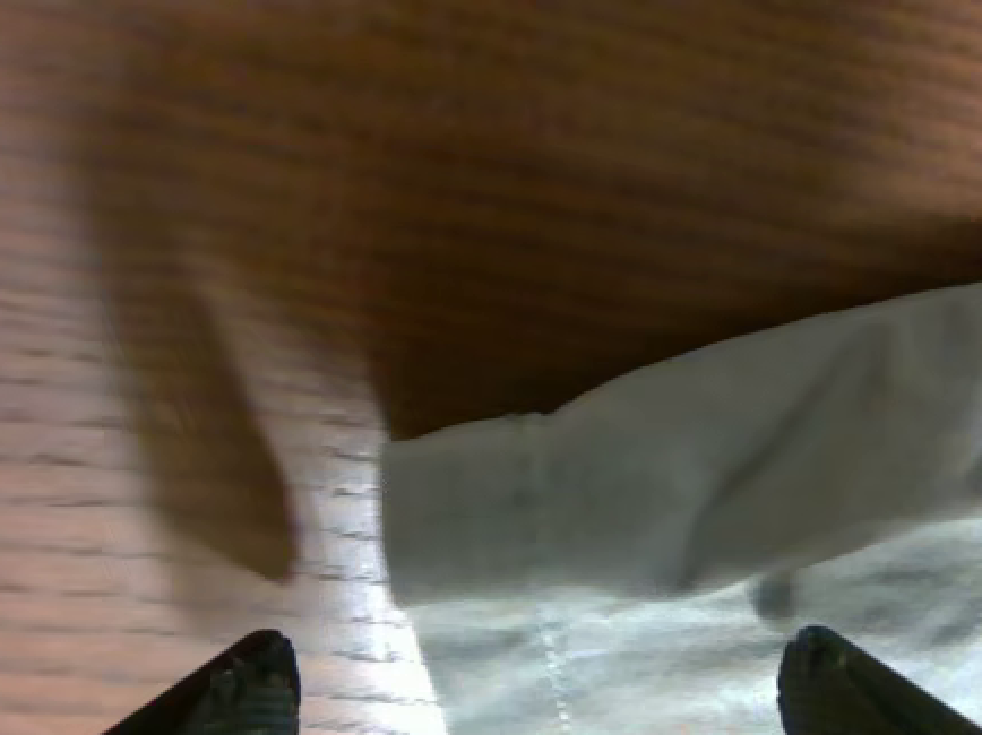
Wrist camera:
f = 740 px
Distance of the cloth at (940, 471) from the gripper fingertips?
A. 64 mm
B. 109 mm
A
